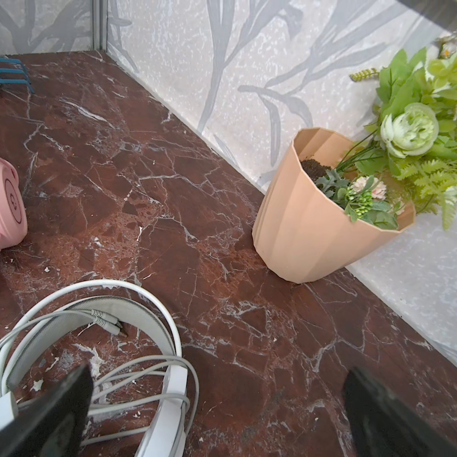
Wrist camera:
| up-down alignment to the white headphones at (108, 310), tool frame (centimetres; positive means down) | 13 |
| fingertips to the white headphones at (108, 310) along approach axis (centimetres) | 17 |
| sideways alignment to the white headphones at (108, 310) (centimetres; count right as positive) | -12 |
